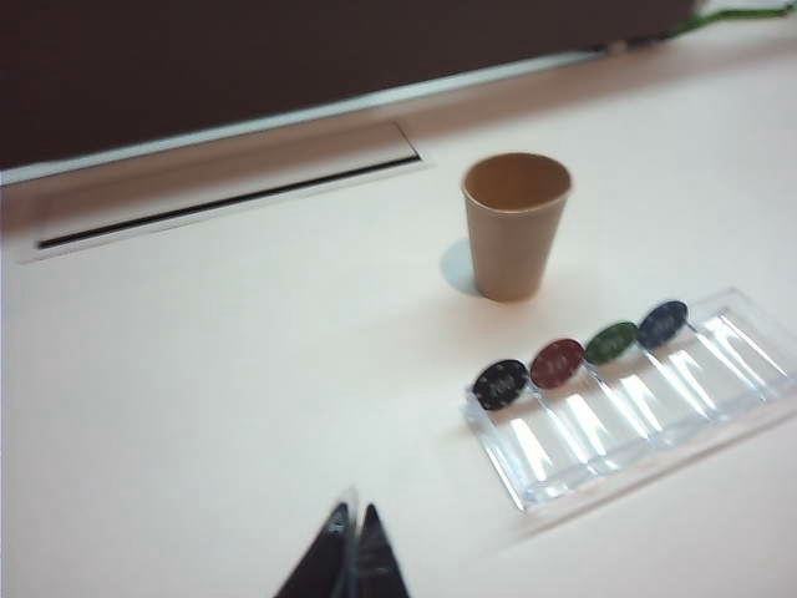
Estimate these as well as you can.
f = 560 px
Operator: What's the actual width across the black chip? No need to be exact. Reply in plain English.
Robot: I'd say 35 millimetres.
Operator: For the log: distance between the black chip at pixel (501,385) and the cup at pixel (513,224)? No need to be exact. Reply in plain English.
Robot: approx 104 millimetres
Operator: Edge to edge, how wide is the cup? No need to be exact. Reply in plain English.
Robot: 64 millimetres, roughly.
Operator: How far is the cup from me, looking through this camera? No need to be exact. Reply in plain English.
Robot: Somewhere near 366 millimetres.
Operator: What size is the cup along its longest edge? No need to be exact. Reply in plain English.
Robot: That's around 109 millimetres.
